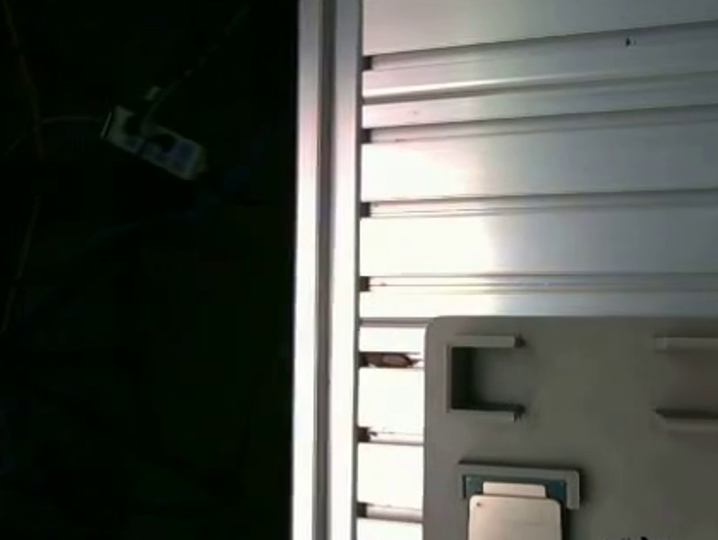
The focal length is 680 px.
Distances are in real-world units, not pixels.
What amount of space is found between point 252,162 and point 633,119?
3.129ft

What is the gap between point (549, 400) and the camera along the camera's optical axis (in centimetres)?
31.7

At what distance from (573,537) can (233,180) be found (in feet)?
3.313

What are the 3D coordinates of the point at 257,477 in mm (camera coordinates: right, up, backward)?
(-176, -361, -1162)

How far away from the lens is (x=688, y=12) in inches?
12.60

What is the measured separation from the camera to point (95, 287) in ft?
4.231

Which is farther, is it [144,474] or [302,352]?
[144,474]

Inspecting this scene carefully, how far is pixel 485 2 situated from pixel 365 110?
7.9cm

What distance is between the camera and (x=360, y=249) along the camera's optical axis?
357mm

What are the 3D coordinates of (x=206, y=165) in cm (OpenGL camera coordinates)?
(-27.5, 18.8, -124.0)

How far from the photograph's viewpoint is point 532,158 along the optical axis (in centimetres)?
33.5

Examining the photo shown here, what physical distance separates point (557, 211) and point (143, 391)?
1067mm

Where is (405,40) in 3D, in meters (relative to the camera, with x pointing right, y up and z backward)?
(0.024, 0.118, -0.359)

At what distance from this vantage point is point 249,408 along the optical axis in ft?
3.863

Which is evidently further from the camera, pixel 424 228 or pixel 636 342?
pixel 424 228

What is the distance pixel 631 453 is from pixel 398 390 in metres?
0.114

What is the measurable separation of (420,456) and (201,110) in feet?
3.415

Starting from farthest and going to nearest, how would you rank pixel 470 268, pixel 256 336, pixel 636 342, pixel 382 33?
pixel 256 336, pixel 382 33, pixel 470 268, pixel 636 342

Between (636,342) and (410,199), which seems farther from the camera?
(410,199)

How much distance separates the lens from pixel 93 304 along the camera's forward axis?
4.225 feet

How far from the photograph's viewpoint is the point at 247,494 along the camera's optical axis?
1.164 meters

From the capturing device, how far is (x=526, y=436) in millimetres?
318

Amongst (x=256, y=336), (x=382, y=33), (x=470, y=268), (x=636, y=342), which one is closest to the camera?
(x=636, y=342)
